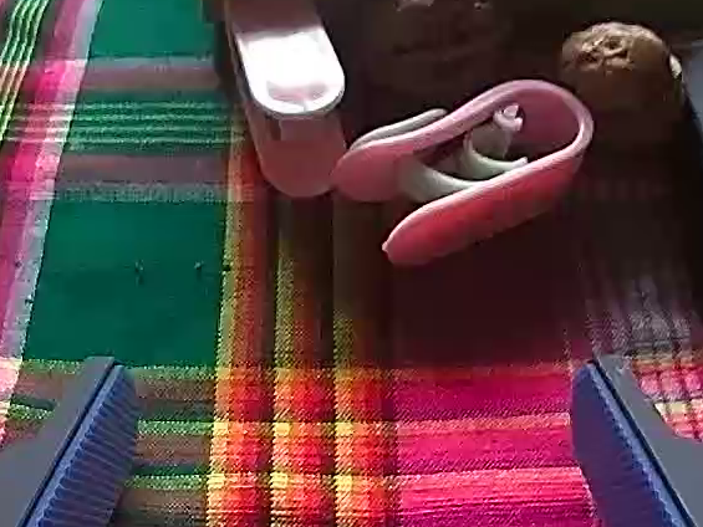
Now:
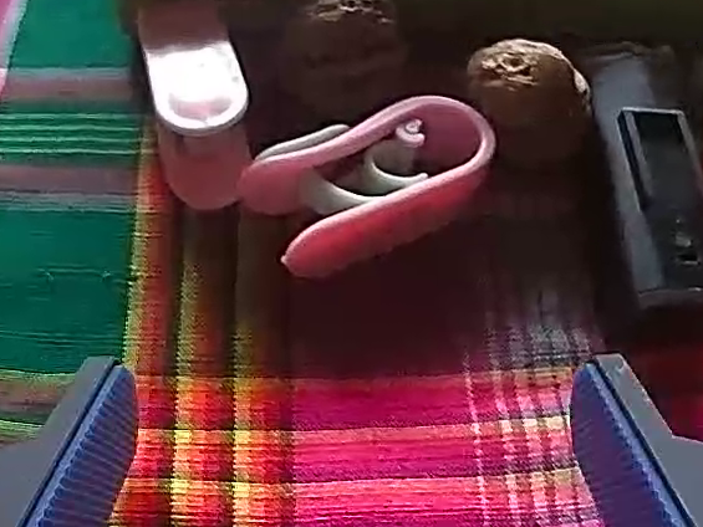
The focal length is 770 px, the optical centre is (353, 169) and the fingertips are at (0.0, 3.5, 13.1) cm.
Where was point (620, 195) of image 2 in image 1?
out of view
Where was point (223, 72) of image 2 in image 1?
[318, 57]
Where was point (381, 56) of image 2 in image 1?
[476, 41]
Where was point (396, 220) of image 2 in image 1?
[496, 206]
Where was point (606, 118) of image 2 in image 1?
[700, 103]
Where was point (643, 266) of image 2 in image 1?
out of view
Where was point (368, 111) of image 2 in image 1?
[466, 96]
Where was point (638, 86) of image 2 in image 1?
out of view
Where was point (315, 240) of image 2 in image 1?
[415, 227]
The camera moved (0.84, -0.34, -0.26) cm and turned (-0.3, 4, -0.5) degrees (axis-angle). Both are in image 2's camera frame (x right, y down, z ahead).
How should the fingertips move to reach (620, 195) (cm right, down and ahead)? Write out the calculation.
Same point in image 1: out of view, so can't triangulate
Depth by eye: about 14.4 cm
Right of the camera: about 5.2 cm
Down from the camera: about 0.5 cm
Offset = (right, down, depth) - fingertips = (5.2, 0.5, 14.4) - (0.0, 3.5, 13.1) = (5.2, -3.0, 1.3) cm
Between the fingers? no
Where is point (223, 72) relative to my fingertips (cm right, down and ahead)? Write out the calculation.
Same point in image 1: (318, 57)
Lens distortion: small
With the camera's turn undone = (318, 57) rotated by (0.3, -4, 0.5) degrees = (265, 52)
Disparity in x = 265 - 223 = 42 px
Pixels from centre = 265 - 353 = -88 px
Depth = (focal length * move right - pixels from centre * move ahead) / disparity = (770 * 0.84 - (-88) * (-0.26)) / 42 = (646.8 - 22.88) / 42 = 623.92 / 42 = 14.9 cm
Right of the camera = (x - centre x) * depth / focal length = (223 - 353) * 14.9 / 770 = -2.5 cm
Down from the camera = (y - centre y) * depth / focal length = (72 - 169) * 14.9 / 770 = -1.9 cm
Offset = (right, down, depth) - fingertips = (-2.5, -1.9, 14.9) - (0.0, 3.5, 13.1) = (-2.5, -5.4, 1.8) cm
Between the fingers? no
